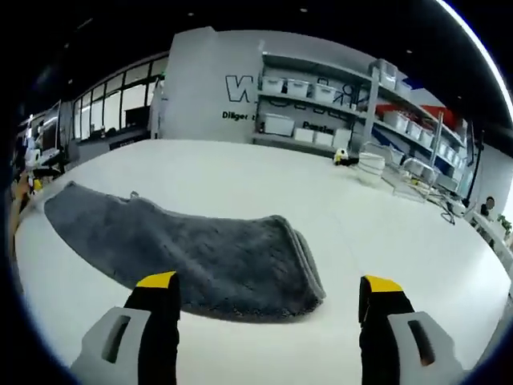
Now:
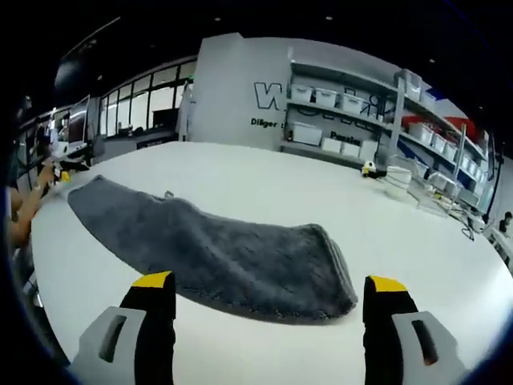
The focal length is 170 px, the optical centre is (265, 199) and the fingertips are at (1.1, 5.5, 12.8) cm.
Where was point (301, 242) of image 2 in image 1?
[263, 235]
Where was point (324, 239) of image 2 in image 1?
[287, 231]
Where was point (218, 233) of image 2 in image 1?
[179, 231]
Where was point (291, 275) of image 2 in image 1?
[251, 271]
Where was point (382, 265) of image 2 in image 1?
[354, 256]
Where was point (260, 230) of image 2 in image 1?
[220, 225]
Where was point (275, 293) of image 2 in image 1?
[234, 291]
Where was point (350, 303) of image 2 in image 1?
[315, 299]
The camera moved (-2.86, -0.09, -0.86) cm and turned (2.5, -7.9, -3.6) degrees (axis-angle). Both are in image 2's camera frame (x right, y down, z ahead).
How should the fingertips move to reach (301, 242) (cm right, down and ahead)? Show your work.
In image 1: (263, 235)
Lens distortion: too large to triangulate
Estimated depth ≈ 25.1 cm
Right of the camera ≈ 5.6 cm
Down from the camera ≈ 6.6 cm
Offset = (right, down, depth) - fingertips = (5.6, 6.6, 25.1) - (1.1, 5.5, 12.8) = (4.5, 1.1, 12.3) cm
Would the fingertips close on that exact spot? no
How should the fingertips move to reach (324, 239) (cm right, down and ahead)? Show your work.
In image 1: (287, 231)
Lens distortion: too large to triangulate
Estimated depth ≈ 24.7 cm
Right of the camera ≈ 9.1 cm
Down from the camera ≈ 6.1 cm
Offset = (right, down, depth) - fingertips = (9.1, 6.1, 24.7) - (1.1, 5.5, 12.8) = (8.0, 0.6, 11.9) cm
Would the fingertips close on that exact spot? no
